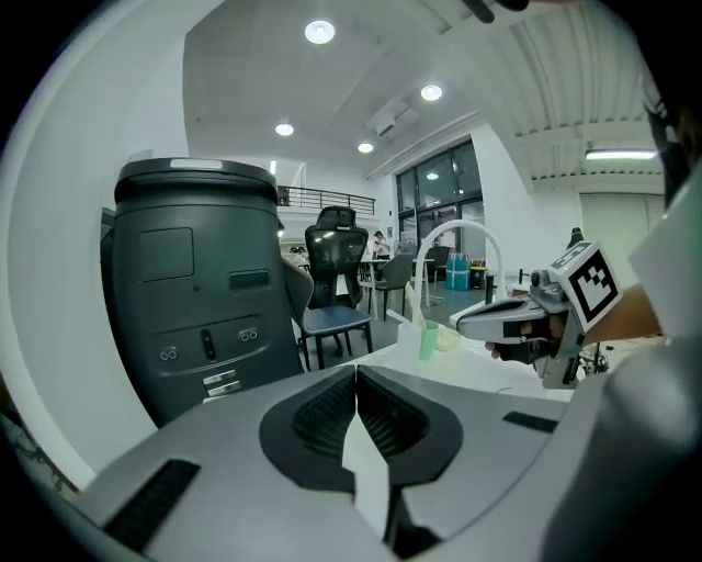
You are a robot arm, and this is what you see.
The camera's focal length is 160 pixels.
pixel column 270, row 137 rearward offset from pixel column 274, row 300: 12 feet
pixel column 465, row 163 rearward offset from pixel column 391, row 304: 4 feet
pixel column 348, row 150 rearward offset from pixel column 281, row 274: 16 feet
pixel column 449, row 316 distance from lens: 7 feet
